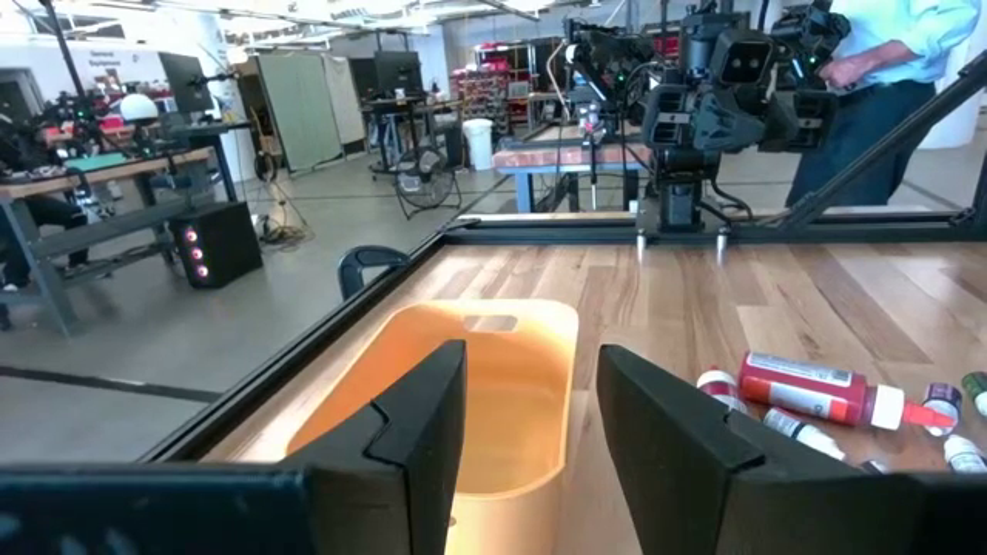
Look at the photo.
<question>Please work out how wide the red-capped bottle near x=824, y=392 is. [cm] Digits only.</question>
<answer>3.6</answer>
